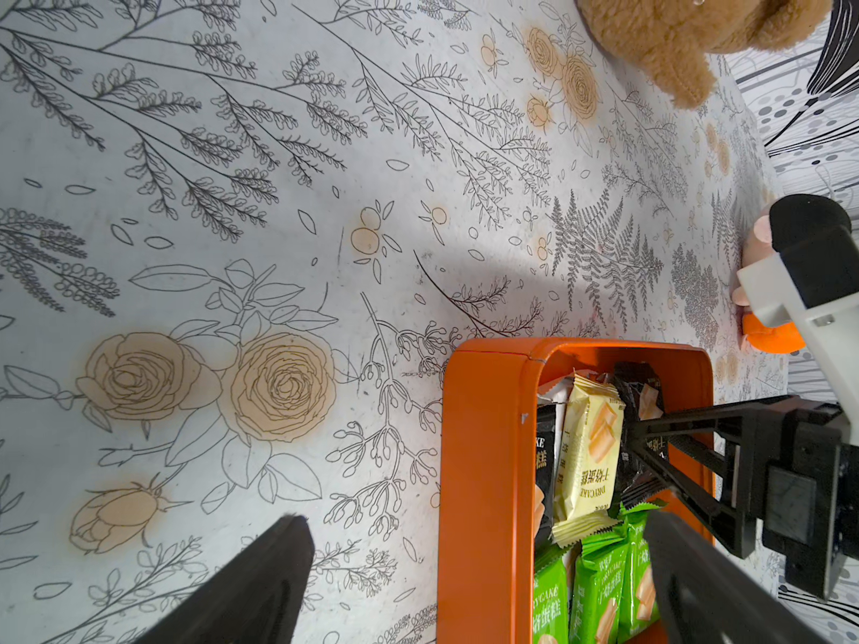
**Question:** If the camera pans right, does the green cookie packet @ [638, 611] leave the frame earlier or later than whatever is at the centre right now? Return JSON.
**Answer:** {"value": "later"}

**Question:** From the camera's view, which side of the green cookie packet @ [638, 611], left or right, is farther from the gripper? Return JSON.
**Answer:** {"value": "right"}

